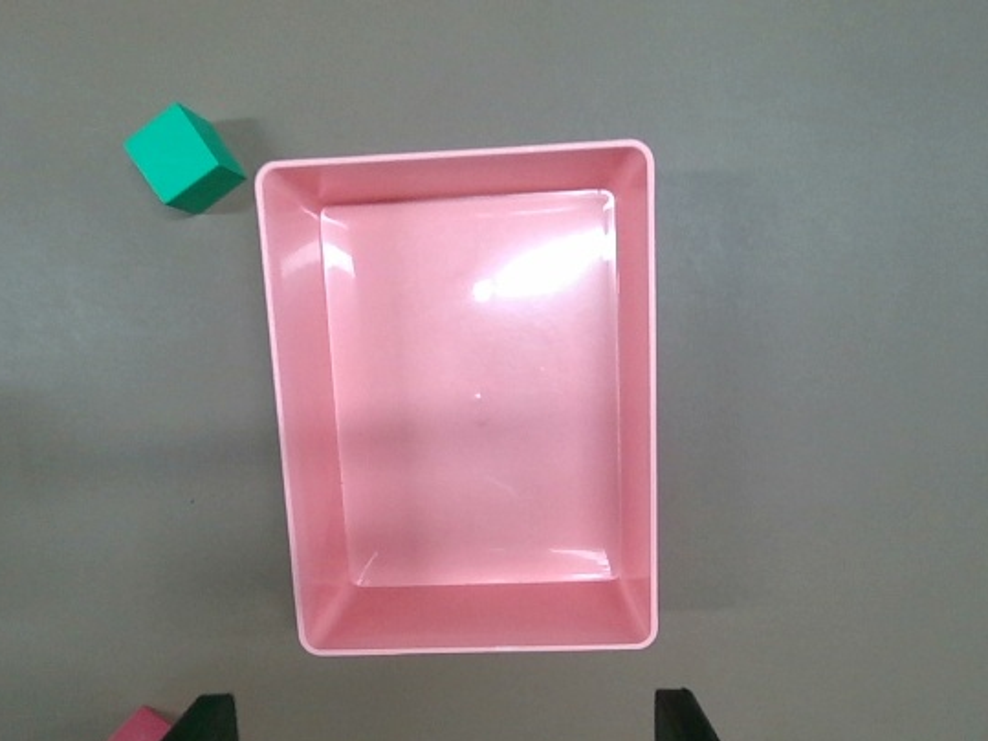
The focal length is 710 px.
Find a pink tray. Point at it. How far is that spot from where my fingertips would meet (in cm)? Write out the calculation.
Where the fingertips would meet: at (447, 701), depth ≈ 16.4 cm
Pink tray: at (459, 294), depth ≈ 53.2 cm
Ahead = object depth - fingertip depth = 53.2 - 16.4 = 36.8 cm
Right of the fingertips ≈ -1.5 cm
Down from the fingertips ≈ -17.1 cm
Total distance = √(ahead² + right² + down²) = √(36.8² + (-1.5)² + (-17.1)²) = 40.6 cm
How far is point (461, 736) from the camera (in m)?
0.598
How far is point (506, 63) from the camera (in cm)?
50.3
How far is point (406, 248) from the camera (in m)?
0.528
